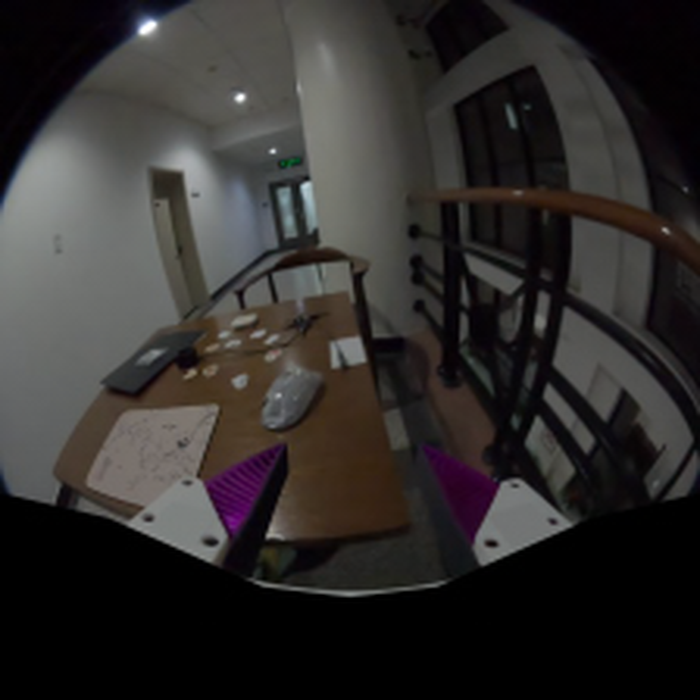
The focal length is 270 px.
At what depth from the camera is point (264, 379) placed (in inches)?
18.58

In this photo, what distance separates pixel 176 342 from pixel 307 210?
6.28m

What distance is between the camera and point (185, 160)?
2611 millimetres

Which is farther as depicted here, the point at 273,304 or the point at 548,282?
the point at 273,304

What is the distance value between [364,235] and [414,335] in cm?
73.1

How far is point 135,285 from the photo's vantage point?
1.99m

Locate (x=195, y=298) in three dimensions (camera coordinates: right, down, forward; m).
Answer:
(-2.301, -0.751, 3.544)

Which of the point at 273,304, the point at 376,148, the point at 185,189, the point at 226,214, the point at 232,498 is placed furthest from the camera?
the point at 226,214

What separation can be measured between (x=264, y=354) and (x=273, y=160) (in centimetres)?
677.9

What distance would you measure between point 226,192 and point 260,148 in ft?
3.72

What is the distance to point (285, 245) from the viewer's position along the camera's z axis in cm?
637.0

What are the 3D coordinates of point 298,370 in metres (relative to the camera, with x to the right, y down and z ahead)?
(-0.082, 0.033, 0.426)

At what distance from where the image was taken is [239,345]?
61.2 centimetres

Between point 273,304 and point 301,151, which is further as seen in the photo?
point 301,151

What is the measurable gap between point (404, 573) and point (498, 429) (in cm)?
55.8

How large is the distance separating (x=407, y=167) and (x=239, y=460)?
1.65m

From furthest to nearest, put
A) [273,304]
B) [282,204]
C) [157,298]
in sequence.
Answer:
[282,204] → [157,298] → [273,304]

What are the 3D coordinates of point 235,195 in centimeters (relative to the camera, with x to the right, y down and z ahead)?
(-235.2, -315.7, 460.7)

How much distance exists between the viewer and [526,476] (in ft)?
2.03

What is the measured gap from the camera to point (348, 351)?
0.52 m

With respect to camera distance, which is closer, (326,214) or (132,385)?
(132,385)

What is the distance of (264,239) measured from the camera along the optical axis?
244.92 inches

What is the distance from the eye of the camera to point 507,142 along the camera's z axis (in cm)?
312.5
